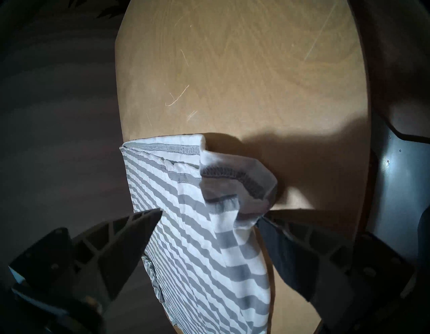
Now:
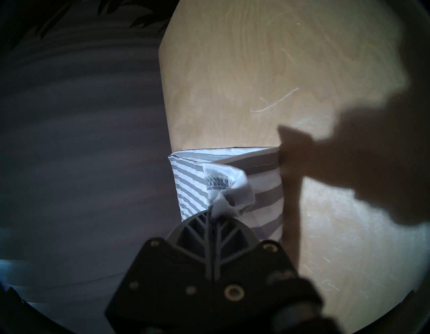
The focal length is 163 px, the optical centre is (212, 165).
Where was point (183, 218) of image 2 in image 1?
[135, 209]
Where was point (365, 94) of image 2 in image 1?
[226, 88]
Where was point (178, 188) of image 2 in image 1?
[128, 178]
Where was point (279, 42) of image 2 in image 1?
[179, 44]
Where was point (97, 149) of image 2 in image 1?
[56, 140]
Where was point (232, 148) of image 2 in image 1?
[157, 137]
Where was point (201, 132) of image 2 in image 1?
[139, 124]
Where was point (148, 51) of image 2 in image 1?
[112, 41]
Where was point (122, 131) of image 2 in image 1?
[81, 122]
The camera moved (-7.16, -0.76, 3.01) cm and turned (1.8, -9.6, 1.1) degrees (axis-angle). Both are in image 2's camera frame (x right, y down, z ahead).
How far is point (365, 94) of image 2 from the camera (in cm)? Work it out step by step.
Same point in image 1: (226, 88)
Lens distortion: too large to triangulate
Depth by eye ~ 8.7 cm
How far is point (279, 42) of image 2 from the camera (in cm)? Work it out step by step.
Same point in image 1: (179, 44)
Lens distortion: too large to triangulate
Depth by eye ~ 13.4 cm
